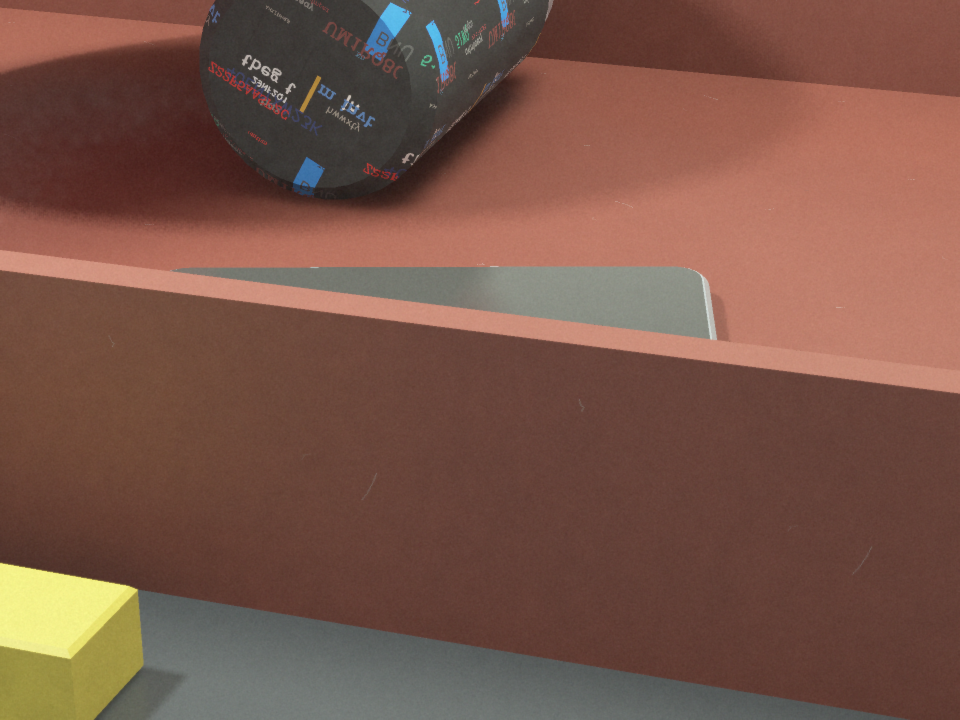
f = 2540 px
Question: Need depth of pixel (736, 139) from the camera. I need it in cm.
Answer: 83.6 cm or so.

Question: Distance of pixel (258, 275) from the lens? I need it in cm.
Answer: About 71.5 cm.

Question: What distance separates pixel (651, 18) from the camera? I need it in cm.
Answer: 89.8 cm.

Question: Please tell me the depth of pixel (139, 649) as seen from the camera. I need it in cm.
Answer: 54.1 cm or so.

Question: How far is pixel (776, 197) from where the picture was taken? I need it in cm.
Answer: Depth: 78.7 cm.

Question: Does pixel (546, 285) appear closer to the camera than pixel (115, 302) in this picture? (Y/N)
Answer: N

